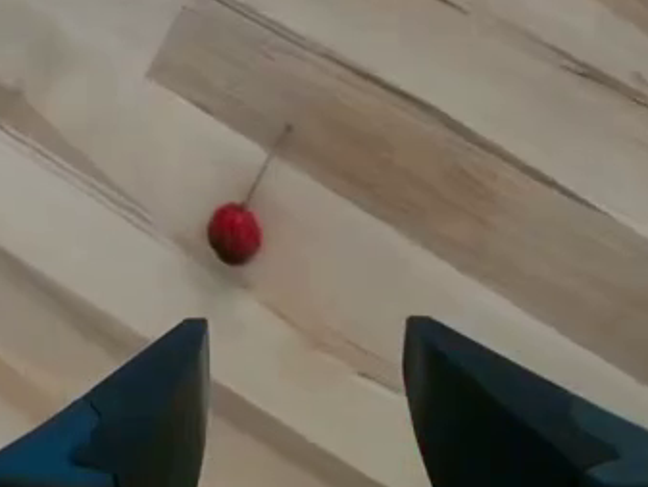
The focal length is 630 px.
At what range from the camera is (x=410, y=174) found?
228 mm

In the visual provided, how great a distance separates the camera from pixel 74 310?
0.240m

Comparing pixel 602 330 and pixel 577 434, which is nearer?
pixel 577 434

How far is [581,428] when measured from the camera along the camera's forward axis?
70mm

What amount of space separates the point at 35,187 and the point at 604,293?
21.6 cm

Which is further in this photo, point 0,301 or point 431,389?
point 0,301

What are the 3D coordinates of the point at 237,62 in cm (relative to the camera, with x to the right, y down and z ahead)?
(-3.1, -6.5, 22.1)

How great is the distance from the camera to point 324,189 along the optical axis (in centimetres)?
22.9

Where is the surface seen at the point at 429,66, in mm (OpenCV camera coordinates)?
(36, -62, 221)

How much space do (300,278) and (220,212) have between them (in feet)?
0.130

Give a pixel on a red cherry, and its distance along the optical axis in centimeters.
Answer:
(235, 233), 22.1 centimeters

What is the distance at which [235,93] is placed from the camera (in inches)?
8.79

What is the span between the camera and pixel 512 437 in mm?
73

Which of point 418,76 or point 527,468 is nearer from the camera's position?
point 527,468

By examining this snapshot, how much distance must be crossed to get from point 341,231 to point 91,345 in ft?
0.361

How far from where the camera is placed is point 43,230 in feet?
0.766

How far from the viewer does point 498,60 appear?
22.1cm

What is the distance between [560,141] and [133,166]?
0.153m
